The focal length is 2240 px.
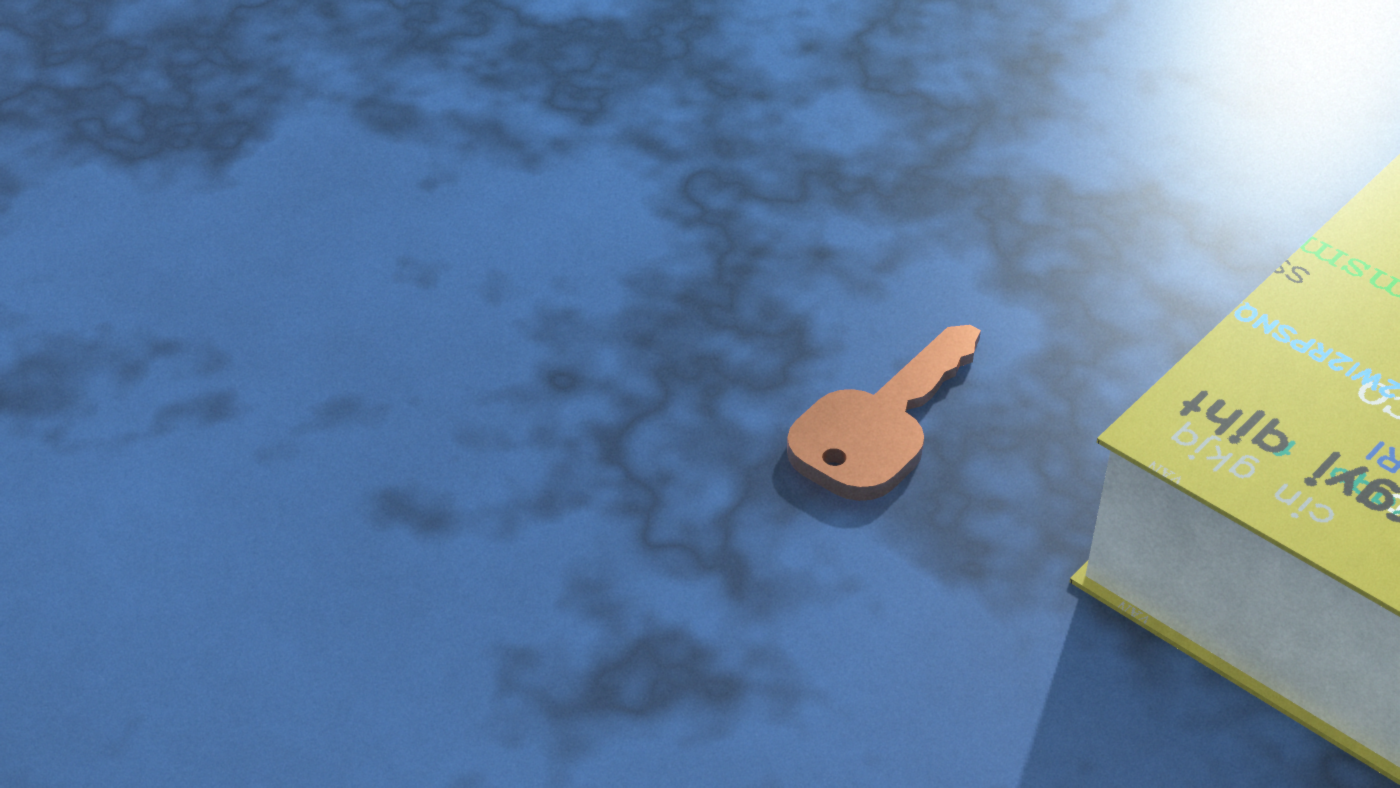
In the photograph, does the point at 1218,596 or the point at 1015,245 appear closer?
the point at 1218,596

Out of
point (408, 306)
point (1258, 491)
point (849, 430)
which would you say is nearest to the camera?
point (1258, 491)

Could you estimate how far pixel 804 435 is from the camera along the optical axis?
37.0 cm

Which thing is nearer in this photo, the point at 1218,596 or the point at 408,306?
the point at 1218,596

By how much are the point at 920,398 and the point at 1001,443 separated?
0.016m

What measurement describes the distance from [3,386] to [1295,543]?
0.214 m

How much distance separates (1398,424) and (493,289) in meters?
0.158

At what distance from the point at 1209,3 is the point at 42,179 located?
23.7 cm

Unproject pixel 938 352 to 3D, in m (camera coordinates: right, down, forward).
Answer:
(0.041, -0.007, 0.385)

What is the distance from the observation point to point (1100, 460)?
1.217 ft

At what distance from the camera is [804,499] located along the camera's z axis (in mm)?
364

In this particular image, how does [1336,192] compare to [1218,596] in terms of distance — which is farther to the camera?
[1336,192]

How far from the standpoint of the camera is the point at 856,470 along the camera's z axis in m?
0.364

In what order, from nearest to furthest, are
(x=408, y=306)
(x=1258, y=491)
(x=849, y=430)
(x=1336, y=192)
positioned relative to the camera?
1. (x=1258, y=491)
2. (x=849, y=430)
3. (x=408, y=306)
4. (x=1336, y=192)

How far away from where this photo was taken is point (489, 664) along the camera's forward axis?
13.34 inches

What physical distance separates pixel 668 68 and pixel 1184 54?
0.343ft

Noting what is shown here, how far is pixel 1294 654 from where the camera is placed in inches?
12.92

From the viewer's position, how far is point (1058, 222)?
1.360 ft

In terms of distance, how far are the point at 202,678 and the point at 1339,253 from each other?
0.625ft

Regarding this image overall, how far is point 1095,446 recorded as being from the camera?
0.373 metres

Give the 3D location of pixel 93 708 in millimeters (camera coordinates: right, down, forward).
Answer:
(-90, 47, 332)

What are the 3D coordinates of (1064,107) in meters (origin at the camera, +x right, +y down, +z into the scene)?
(0.072, -0.056, 0.440)

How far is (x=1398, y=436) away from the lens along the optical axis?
0.330 meters
